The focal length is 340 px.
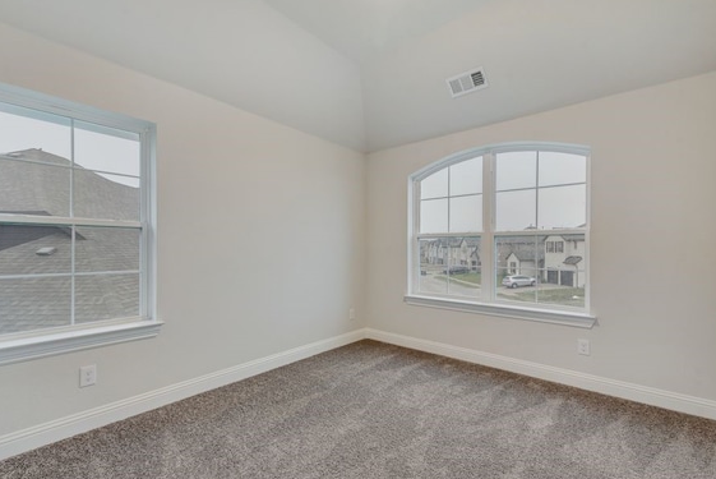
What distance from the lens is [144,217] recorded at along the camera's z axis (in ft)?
7.93

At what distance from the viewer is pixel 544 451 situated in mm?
1826

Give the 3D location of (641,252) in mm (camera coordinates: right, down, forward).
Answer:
(1996, 93, 2414)

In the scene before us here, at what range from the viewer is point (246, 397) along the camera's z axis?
248cm

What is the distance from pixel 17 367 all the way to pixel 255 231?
1651 millimetres

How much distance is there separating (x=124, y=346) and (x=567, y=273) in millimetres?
3293

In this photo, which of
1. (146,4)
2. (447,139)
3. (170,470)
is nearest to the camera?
(170,470)

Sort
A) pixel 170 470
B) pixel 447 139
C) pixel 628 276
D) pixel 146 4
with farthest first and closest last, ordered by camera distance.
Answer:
pixel 447 139 > pixel 628 276 > pixel 146 4 > pixel 170 470

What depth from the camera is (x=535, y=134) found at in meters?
2.88

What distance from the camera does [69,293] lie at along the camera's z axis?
2.10 metres

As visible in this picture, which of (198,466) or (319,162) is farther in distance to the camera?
(319,162)

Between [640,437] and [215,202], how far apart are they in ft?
10.4

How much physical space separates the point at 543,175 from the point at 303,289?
7.84ft

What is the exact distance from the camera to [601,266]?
8.44ft

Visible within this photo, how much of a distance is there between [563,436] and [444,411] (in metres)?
0.69

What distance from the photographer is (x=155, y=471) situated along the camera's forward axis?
166 centimetres

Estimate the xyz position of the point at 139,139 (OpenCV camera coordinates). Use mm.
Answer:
(-1503, -683, 2412)

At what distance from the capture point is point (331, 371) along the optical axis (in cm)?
301

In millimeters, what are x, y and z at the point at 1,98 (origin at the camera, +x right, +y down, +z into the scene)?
(-1905, -749, 1884)

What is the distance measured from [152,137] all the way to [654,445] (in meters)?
3.61

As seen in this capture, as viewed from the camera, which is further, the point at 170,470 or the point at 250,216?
the point at 250,216

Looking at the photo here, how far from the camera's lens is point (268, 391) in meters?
2.59

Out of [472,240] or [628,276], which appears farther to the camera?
[472,240]
